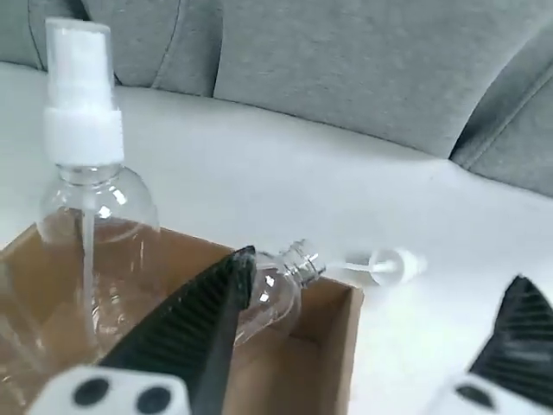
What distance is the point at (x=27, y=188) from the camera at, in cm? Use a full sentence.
Measured from the camera, the point at (x=27, y=188) is 26.7 cm away.
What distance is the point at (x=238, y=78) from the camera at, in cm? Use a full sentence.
Measured from the camera, the point at (x=238, y=78) is 34.6 cm away.
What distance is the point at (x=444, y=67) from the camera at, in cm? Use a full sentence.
Measured from the camera, the point at (x=444, y=67) is 29.4 cm away.
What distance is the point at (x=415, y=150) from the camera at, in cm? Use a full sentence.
Measured from the camera, the point at (x=415, y=150) is 37.4 cm away.
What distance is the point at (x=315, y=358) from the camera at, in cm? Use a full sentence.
Measured from the camera, the point at (x=315, y=358) is 20.6 cm away.
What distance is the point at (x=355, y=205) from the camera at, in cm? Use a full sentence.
Measured from the camera, the point at (x=355, y=205) is 30.6 cm away.
